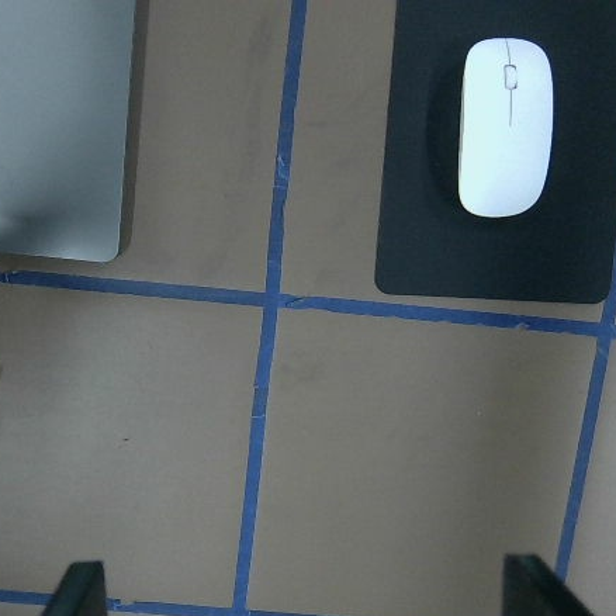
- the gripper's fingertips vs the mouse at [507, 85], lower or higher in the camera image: lower
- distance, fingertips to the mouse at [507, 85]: 0.367 m
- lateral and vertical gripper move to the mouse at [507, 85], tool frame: right by 0.149 m; up by 0.189 m
